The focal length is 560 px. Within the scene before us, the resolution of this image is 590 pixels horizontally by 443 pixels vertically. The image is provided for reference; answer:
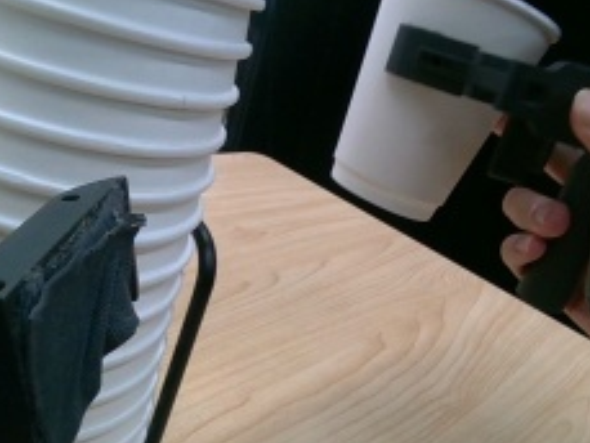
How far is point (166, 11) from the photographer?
134 mm

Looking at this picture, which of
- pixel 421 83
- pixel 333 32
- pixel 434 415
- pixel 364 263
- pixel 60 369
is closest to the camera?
pixel 60 369

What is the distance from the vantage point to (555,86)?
0.207 meters

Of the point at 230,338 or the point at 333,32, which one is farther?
the point at 333,32

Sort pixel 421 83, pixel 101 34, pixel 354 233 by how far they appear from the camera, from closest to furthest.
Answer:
pixel 101 34 → pixel 421 83 → pixel 354 233

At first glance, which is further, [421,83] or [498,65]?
[421,83]

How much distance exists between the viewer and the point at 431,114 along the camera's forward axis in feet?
0.829

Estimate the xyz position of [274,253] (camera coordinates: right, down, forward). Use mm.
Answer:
(-18, 28, 503)

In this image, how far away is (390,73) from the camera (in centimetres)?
25.3

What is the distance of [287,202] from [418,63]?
39.8 centimetres

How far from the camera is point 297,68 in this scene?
160.7 cm

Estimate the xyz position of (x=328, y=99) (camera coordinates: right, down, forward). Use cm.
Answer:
(9.5, -34.2, 155.0)

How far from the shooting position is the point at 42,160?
14.0 cm

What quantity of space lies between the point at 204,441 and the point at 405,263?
12.50 inches

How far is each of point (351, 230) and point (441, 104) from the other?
0.355 m

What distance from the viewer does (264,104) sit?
1.691 metres

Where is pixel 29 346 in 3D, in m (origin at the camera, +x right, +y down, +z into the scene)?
(-0.032, 0.015, 0.069)

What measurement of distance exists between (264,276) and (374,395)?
0.142 metres

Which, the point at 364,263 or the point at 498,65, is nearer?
the point at 498,65

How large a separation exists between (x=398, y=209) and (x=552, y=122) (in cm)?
8.8

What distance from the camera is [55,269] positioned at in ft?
0.248

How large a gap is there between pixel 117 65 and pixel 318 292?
0.343 metres

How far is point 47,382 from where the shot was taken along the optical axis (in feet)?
0.240
